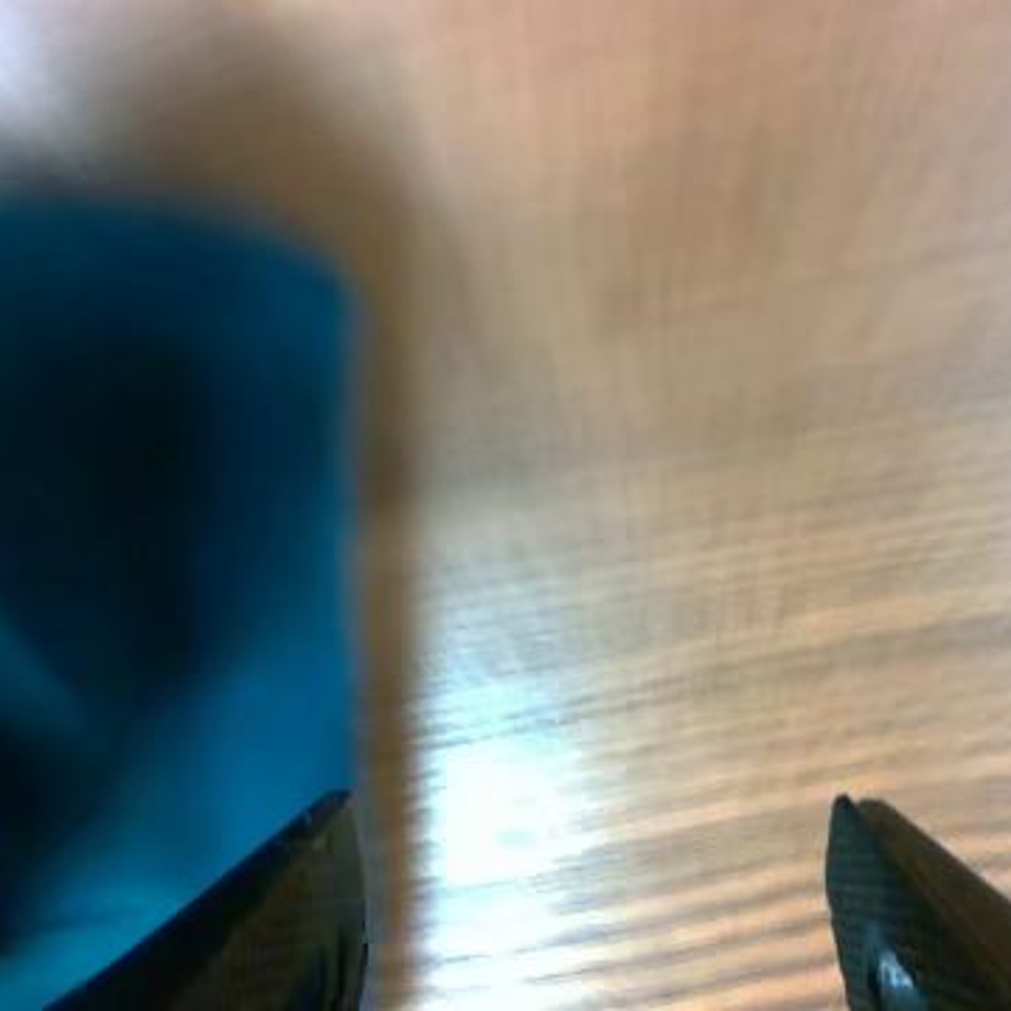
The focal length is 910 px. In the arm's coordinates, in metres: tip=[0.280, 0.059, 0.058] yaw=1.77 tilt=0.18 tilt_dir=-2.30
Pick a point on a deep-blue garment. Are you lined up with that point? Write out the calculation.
Deep-blue garment: at (43, 439)
Spot straight below the gripper: (661, 592)
Offset right in the picture ≈ -0.113 m
Offset up in the picture ≈ 0.024 m
Picture right, in the arm's axes = (cos(yaw), sin(yaw)) = (cos(1.77), sin(1.77)) = (-0.198, 0.980)
Picture up, in the arm's axes = (-sin(yaw), cos(yaw)) = (-0.980, -0.198)
Move = offset right · picture right + offset up · picture up = -0.113 · (-0.198, 0.980) + 0.024 · (-0.980, -0.198) = (-0.001, -0.115) m
New position = tip + move = (0.280, 0.059) + (-0.001, -0.115) = (0.279, -0.056) m
Length of the move = √((-0.001)² + (-0.115)²) = 0.115 m
Lined up (within 0.02 m)? 0.115 ≥ 0.02, so no
